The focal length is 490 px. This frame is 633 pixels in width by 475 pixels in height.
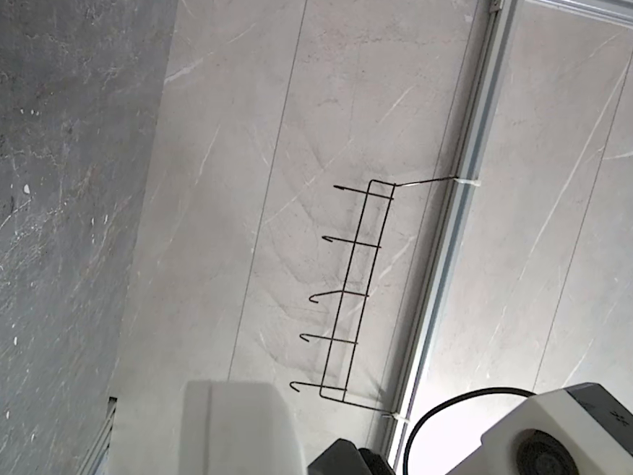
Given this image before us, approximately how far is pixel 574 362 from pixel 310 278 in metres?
0.47

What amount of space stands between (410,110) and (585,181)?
30.8 centimetres

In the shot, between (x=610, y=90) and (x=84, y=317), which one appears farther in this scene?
(x=610, y=90)

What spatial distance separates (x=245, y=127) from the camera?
2.463ft

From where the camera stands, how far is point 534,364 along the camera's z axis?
34.67 inches

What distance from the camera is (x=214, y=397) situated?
69 mm

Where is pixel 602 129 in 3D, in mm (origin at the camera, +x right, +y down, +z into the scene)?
(444, -161, 831)

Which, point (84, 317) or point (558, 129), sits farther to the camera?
point (558, 129)

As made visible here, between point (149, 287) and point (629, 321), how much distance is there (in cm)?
80.7

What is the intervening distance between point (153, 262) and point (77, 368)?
10.75 inches

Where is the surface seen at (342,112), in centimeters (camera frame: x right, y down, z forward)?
(3.4, -18.4, 76.8)

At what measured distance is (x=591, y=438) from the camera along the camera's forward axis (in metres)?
0.16

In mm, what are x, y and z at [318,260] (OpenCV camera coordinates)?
(-3, 34, 800)

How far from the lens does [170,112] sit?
72.4cm

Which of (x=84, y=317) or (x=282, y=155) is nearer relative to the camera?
(x=84, y=317)

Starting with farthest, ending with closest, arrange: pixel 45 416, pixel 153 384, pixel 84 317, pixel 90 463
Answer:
pixel 153 384 → pixel 90 463 → pixel 84 317 → pixel 45 416

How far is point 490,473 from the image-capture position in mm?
177

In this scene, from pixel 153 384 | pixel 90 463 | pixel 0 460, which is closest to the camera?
pixel 0 460

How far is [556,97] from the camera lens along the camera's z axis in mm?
809

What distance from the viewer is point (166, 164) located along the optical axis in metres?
0.74

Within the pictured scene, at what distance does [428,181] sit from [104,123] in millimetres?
526

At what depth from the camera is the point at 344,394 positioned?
842mm

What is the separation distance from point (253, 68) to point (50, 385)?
0.51 metres
